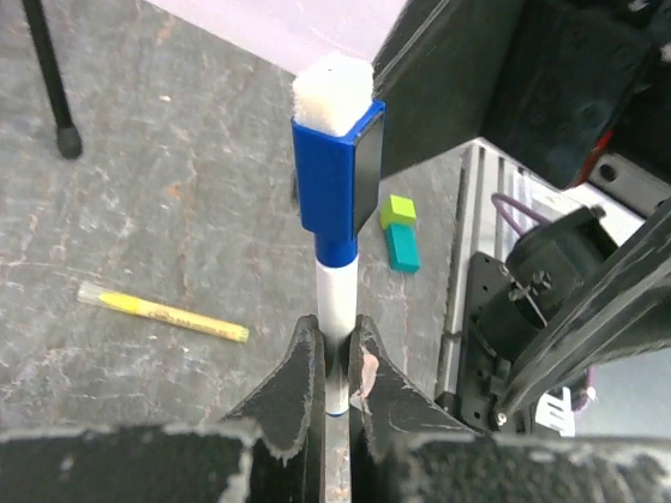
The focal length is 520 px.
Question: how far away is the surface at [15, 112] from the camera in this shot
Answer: 439 millimetres

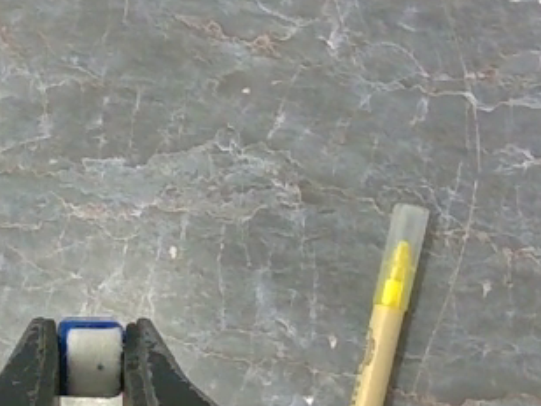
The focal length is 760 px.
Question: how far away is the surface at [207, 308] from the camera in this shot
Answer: 306 millimetres

